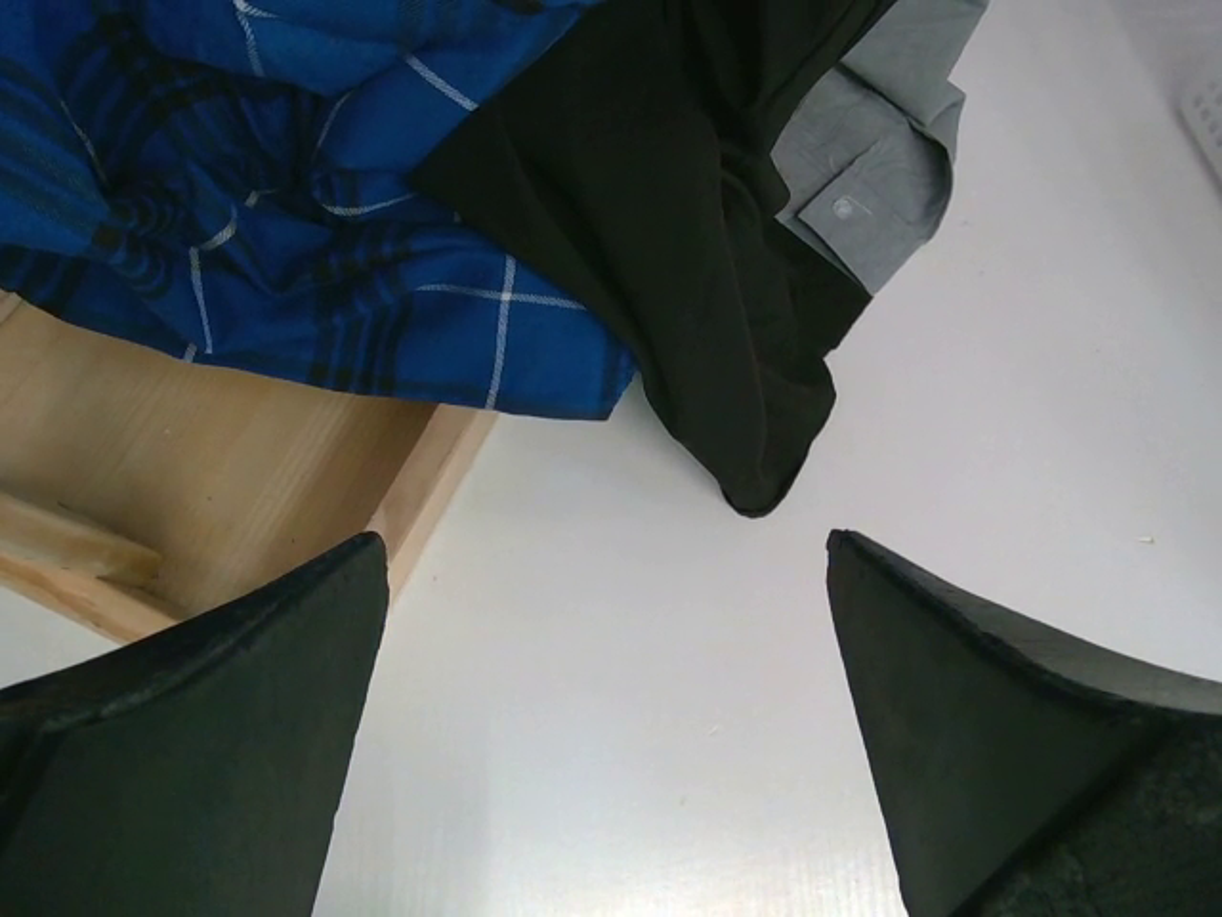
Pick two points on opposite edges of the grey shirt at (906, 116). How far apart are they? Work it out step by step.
Actual size ≈ 14.4 cm
Edge pixels: (808, 243), (968, 39)
Size in the image = √((968 − 808)² + (243 − 39)²) = 259 px
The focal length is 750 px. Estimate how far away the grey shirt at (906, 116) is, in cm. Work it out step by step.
Depth = focal length × actual size / size in the image = 750 × 14.4 / 259 = 41.7 cm
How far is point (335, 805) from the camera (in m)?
0.12
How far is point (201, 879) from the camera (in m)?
0.08
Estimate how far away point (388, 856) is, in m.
0.31
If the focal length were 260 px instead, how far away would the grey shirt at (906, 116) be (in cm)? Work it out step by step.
Depth = focal length × actual size / size in the image = 260 × 14.4 / 259 = 14.5 cm
